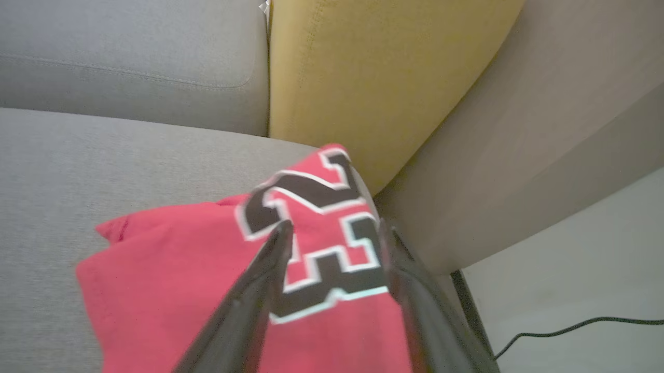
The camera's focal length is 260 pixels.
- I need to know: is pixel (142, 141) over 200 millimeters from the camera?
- Yes.
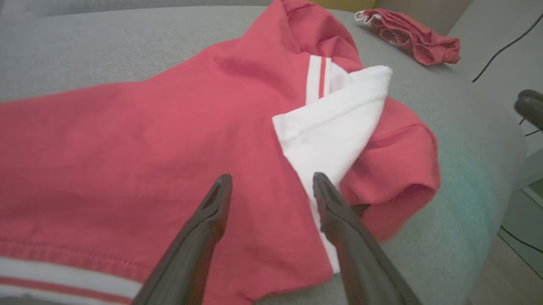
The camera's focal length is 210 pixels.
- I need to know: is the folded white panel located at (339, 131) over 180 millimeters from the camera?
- No.
